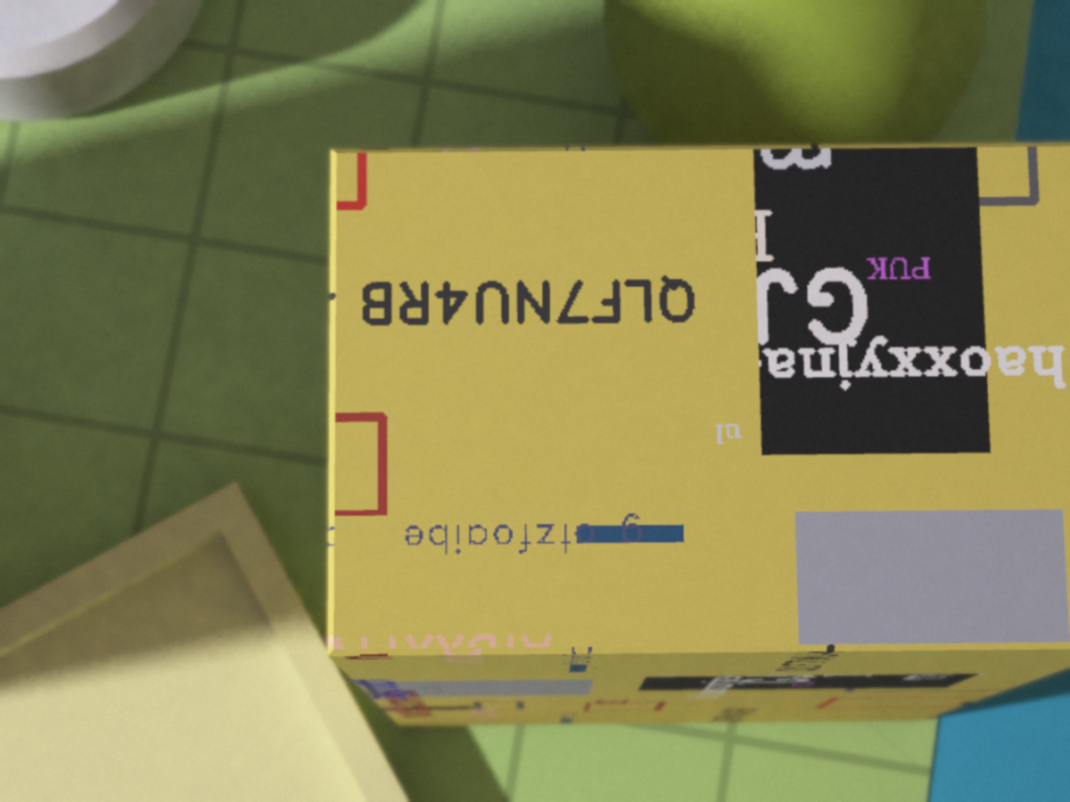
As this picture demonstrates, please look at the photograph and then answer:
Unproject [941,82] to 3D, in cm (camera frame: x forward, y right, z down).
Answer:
(43.2, 7.3, -5.7)

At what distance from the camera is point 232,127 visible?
48.2cm

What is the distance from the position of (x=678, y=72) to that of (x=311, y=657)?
0.128 metres

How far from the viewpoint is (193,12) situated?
479 mm

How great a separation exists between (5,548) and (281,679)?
60mm

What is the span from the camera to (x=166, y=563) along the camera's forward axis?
0.459 m

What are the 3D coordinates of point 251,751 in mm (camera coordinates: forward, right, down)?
(456, -53, 66)

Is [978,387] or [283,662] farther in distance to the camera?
[283,662]

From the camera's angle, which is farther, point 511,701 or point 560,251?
point 511,701

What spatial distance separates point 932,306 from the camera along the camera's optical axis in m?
0.307

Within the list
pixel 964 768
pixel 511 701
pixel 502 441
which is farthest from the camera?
pixel 964 768

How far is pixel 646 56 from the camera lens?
0.434 m

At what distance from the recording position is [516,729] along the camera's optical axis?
459 millimetres

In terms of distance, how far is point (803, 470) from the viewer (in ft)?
0.995

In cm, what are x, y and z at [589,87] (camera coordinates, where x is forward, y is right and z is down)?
(48.3, 1.1, -6.3)

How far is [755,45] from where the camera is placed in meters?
0.421

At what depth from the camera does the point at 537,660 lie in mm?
310

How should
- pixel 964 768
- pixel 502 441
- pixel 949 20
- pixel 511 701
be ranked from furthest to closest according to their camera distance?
pixel 964 768 > pixel 949 20 > pixel 511 701 > pixel 502 441

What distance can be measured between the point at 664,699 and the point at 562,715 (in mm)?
45

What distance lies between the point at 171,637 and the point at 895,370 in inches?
7.80

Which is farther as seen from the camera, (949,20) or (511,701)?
(949,20)

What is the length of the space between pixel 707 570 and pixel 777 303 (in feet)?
0.116

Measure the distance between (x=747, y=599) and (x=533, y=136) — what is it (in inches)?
7.81
